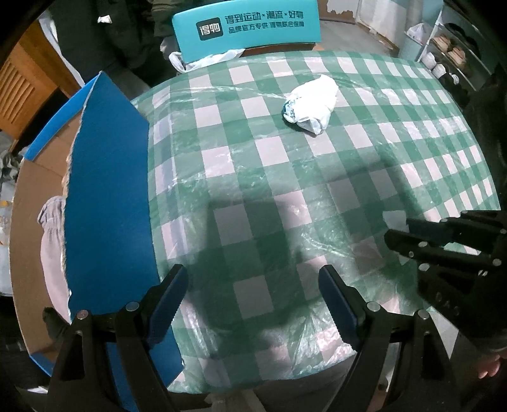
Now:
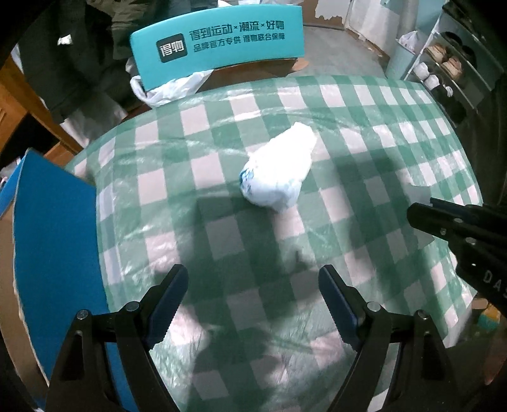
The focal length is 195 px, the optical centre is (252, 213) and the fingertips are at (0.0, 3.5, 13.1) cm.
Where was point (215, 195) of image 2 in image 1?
[262, 122]
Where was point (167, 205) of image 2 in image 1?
[222, 127]
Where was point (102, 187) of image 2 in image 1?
[156, 120]
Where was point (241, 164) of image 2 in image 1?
[282, 103]
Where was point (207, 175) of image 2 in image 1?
[255, 109]
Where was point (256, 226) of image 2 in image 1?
[296, 144]
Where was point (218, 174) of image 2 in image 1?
[264, 109]
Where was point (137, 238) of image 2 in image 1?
[194, 150]
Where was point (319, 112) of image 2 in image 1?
[338, 75]
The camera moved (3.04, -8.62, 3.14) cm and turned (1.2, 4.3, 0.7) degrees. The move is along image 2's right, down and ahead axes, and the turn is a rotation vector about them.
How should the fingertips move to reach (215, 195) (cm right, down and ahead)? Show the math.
Match in image 1: (262, 122)
Lens distortion: too large to triangulate
Depth ≈ 18.3 cm
Right of the camera = (x − centre x) × depth / focal length = (215 − 252) × 18.3 / 195 = -3.5 cm
Down from the camera = (y − centre y) × depth / focal length = (195 − 213) × 18.3 / 195 = -1.7 cm
From the fingertips = (right, down, depth) − fingertips = (-3.5, -1.7, 18.3) − (0.0, 3.5, 13.1) = (-3.5, -5.2, 5.2) cm
Is that point where the fingertips would close? no
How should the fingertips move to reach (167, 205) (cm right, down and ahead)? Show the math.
Match in image 1: (222, 127)
Lens distortion: too large to triangulate
Depth ≈ 17.5 cm
Right of the camera ≈ -8.2 cm
Down from the camera ≈ -0.8 cm
From the fingertips = (right, down, depth) − fingertips = (-8.2, -0.8, 17.5) − (0.0, 3.5, 13.1) = (-8.2, -4.3, 4.4) cm
Is that point where the fingertips would close? no
